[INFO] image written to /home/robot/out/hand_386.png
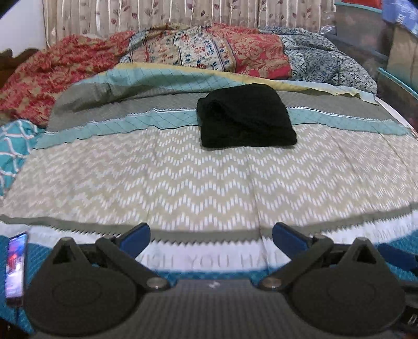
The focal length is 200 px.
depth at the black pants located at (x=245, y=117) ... 38.2cm
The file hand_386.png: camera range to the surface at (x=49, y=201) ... 29.6cm
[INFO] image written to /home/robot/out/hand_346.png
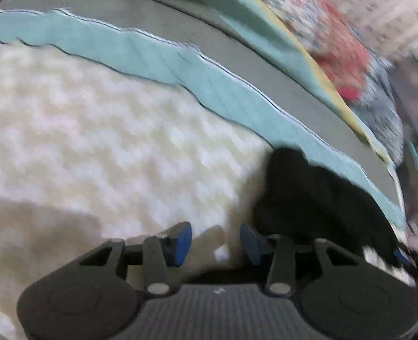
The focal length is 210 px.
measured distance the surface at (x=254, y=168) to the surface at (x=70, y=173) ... 16.3cm
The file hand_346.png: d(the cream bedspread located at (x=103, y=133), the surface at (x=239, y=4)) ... 30.6cm
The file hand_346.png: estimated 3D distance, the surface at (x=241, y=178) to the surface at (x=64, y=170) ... 14.8cm
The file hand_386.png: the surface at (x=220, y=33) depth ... 63.2cm
